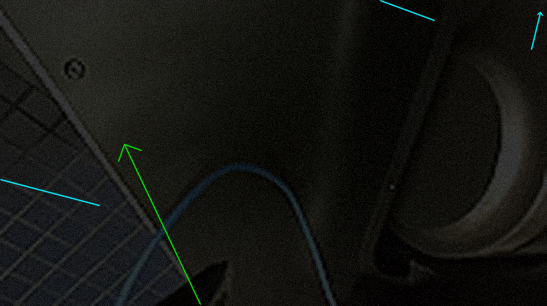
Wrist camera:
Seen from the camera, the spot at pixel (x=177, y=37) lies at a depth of 6 inches.
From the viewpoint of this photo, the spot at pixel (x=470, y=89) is 6 inches away.
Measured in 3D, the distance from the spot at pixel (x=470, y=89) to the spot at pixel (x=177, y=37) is 6 inches.
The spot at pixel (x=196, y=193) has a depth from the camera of 6 inches.
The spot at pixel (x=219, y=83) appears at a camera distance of 7 inches.
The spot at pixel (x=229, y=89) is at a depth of 7 inches.
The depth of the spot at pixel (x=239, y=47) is 6 inches.
